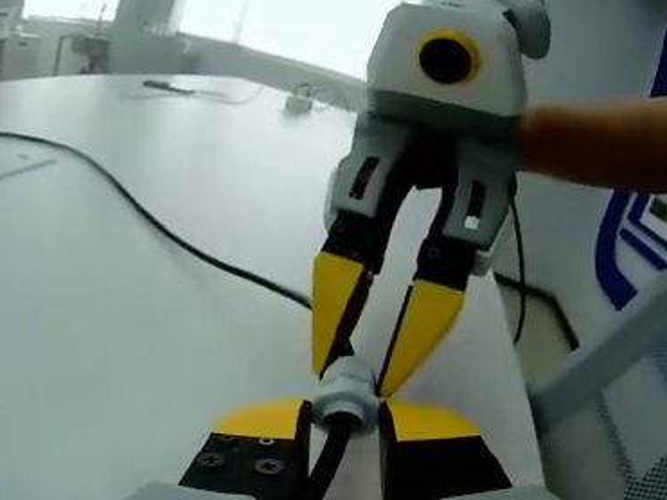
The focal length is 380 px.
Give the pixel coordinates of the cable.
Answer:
(333, 459)

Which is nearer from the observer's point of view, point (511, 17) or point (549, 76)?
point (511, 17)

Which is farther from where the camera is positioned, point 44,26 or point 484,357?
point 44,26

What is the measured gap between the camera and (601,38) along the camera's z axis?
1663mm

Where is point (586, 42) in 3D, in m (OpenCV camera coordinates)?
(1.563, -1.262, 1.705)

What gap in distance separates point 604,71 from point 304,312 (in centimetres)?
251.1

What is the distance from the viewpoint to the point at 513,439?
22.7cm

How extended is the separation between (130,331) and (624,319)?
1.196 ft

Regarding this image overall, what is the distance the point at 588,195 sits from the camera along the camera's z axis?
2067mm

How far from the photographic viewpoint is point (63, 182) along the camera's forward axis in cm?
34.4

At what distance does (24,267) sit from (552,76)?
2.50 m

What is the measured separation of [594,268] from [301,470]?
248.9 centimetres

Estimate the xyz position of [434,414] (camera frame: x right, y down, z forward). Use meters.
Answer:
(0.028, 0.047, 0.099)

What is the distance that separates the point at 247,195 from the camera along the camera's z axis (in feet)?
1.54

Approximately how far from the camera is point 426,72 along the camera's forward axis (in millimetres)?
150

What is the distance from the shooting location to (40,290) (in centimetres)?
20.9

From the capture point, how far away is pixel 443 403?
0.808 ft

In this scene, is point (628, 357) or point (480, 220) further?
point (628, 357)
